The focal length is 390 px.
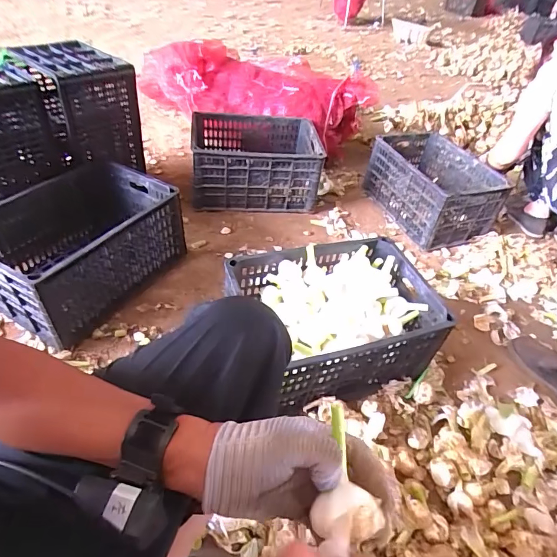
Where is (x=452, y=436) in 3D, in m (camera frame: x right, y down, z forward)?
(0.375, 0.341, 0.840)

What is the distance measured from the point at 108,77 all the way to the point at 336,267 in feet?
2.591

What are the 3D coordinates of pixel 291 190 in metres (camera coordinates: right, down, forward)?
(0.045, -0.314, 1.393)

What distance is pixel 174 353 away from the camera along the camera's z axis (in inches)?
16.05

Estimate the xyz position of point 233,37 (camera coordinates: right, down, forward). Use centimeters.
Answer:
(-28.1, -152.2, 246.7)

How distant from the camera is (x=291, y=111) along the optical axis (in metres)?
1.520

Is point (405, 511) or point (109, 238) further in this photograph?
point (109, 238)

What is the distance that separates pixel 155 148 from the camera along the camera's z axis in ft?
5.366

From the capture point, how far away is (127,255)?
3.194 ft

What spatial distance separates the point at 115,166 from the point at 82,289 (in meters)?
0.406

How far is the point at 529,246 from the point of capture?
1.335 m

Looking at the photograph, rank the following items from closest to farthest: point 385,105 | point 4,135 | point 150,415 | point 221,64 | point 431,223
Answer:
point 150,415 < point 4,135 < point 431,223 < point 221,64 < point 385,105

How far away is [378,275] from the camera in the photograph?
38.55 inches

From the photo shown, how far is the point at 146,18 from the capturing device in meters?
2.368

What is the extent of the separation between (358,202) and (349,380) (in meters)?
0.866

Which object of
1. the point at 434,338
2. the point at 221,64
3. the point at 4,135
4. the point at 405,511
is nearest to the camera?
the point at 405,511

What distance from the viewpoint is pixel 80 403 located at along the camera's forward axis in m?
0.329

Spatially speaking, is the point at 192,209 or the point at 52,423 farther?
the point at 192,209

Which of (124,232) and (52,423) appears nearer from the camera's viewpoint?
(52,423)

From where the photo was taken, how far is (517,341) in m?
1.075

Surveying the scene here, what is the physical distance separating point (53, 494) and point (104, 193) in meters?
0.979

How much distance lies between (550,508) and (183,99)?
1627mm

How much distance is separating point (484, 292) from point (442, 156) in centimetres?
65.7
